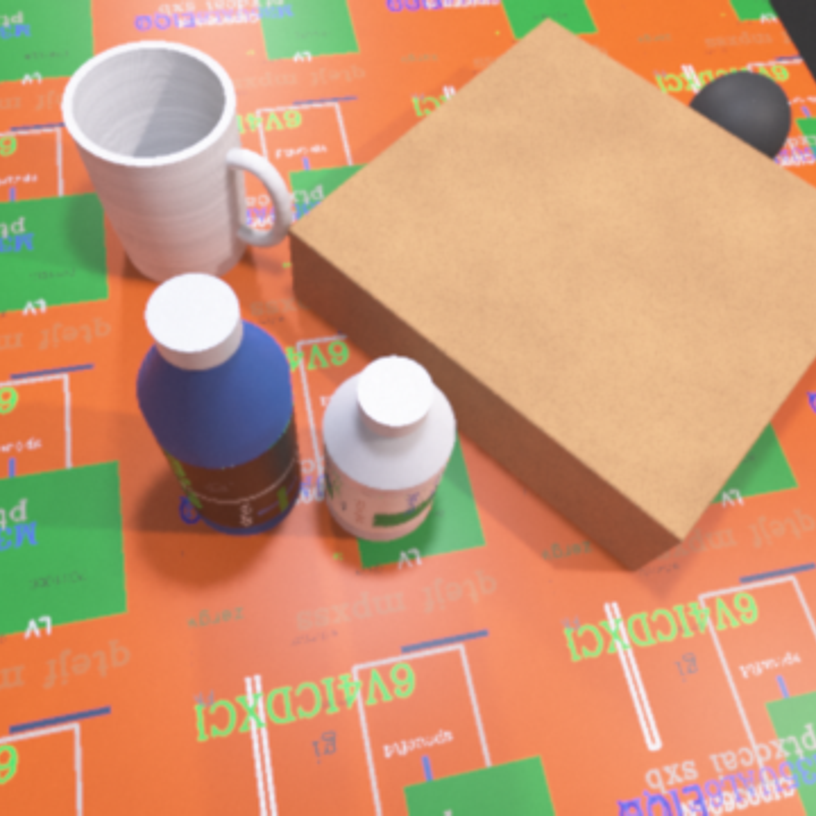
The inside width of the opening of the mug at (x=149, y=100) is 7.4 centimetres.
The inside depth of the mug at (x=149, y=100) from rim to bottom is 9.8 centimetres.
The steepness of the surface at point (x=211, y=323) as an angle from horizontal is 0 deg.
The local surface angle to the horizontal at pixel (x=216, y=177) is 88 deg.
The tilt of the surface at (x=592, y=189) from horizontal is 0 deg.
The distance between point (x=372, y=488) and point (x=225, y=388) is 8.4 centimetres.
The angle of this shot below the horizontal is 64 deg.
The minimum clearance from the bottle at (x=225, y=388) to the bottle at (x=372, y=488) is 1.2 centimetres.
